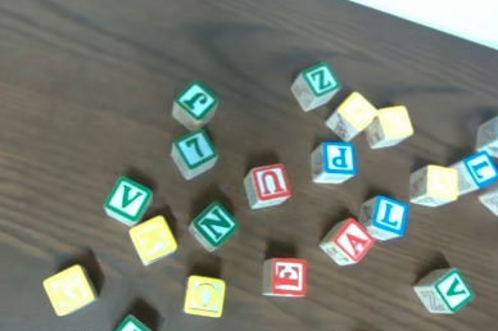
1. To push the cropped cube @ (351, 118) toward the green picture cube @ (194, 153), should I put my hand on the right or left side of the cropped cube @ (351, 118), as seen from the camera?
Right.
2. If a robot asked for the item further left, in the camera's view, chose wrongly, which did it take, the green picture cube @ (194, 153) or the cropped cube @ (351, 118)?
The cropped cube.
